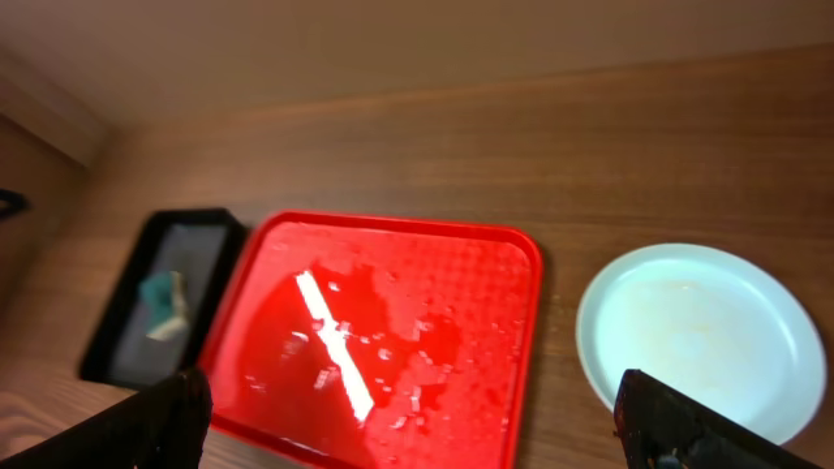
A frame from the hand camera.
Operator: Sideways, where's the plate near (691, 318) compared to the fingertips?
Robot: 10.2 in to the right.
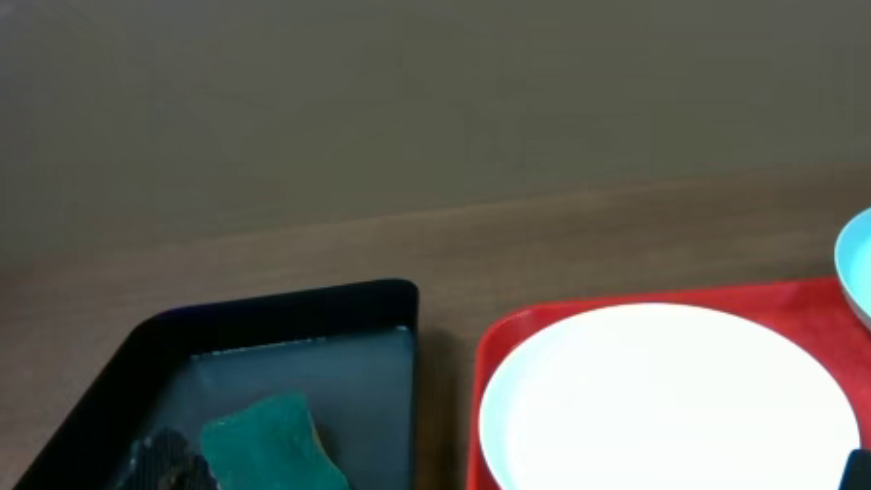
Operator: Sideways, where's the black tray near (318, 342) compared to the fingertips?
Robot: 5.6 in to the left.
